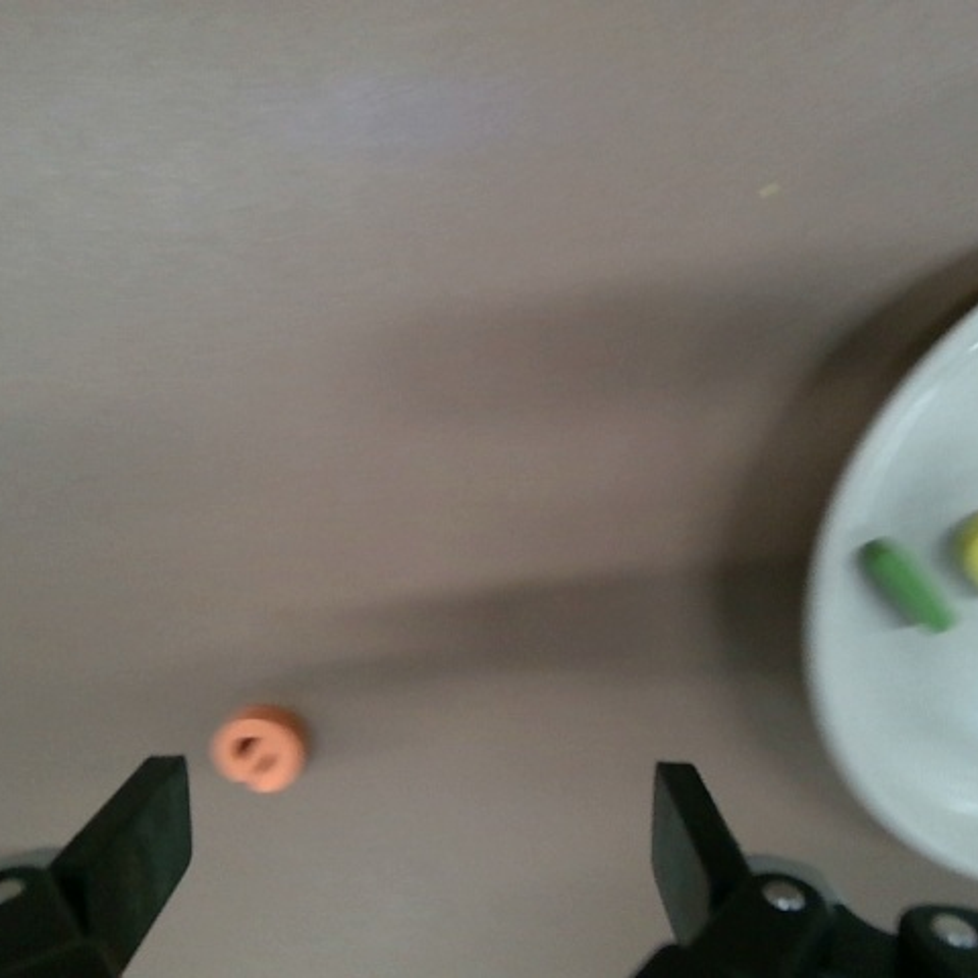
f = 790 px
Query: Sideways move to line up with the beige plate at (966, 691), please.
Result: right by 15.6 cm
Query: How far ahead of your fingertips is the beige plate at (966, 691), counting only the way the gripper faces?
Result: 6.6 cm
